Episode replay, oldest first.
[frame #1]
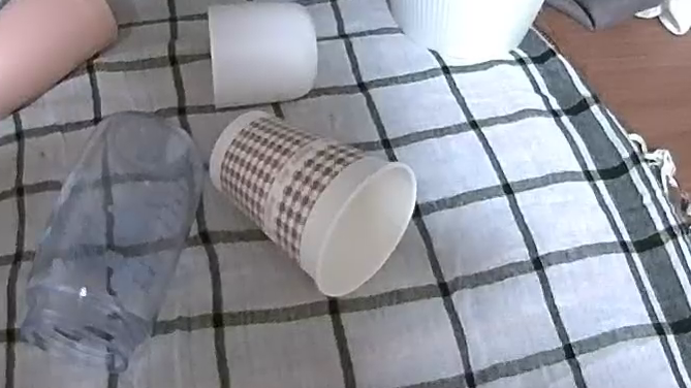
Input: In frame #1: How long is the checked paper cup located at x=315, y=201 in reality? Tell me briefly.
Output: Somewhere around 0.106 m.
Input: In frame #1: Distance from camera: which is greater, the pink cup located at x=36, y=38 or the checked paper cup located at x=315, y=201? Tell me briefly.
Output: That's the pink cup.
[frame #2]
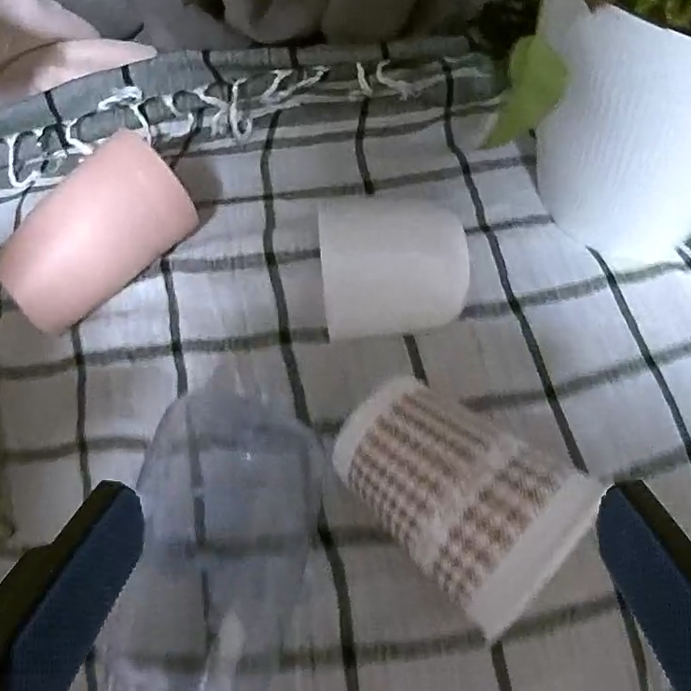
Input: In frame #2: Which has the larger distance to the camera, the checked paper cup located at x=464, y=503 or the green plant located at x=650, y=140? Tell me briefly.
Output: Looks like the green plant.
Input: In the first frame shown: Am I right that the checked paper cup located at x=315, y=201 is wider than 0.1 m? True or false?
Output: false
